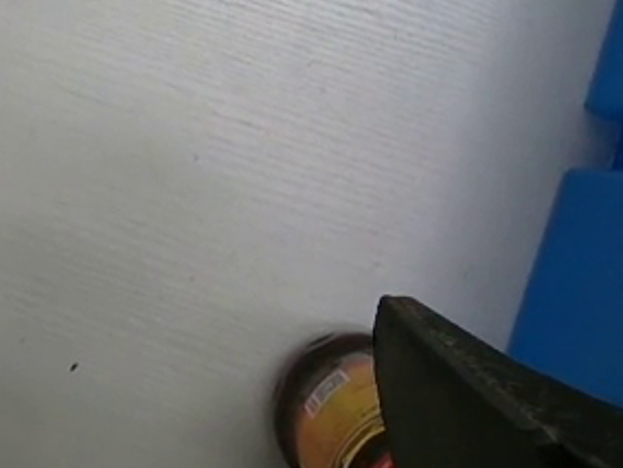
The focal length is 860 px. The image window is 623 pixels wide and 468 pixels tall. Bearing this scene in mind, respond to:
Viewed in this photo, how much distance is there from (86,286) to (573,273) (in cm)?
18.8

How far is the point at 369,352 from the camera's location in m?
0.33

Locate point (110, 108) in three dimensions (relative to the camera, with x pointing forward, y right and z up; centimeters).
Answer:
(33.5, -8.0, 5.0)

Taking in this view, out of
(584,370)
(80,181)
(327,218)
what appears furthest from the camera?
(327,218)

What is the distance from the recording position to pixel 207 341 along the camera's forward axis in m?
0.35

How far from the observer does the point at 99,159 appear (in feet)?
1.10

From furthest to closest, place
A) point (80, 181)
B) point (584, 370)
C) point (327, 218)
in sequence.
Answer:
point (327, 218) > point (80, 181) > point (584, 370)

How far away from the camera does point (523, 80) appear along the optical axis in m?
0.37

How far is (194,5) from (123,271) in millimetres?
110

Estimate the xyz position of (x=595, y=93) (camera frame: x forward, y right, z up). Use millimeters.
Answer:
(370, 113, 57)

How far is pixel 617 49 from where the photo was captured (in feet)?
1.19

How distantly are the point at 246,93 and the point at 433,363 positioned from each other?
241mm

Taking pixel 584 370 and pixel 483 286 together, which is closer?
pixel 584 370

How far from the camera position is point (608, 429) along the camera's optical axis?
3.68 inches

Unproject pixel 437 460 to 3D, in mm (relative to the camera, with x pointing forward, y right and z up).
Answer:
(119, 16, -30)

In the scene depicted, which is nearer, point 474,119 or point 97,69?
point 97,69

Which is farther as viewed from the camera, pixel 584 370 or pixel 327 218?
pixel 327 218

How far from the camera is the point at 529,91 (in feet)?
1.21

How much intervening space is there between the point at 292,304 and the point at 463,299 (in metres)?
0.07

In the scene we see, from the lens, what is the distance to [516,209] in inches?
14.75

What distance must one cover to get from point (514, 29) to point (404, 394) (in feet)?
0.86

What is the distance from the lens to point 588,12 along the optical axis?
1.220 ft

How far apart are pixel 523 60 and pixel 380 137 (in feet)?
0.22
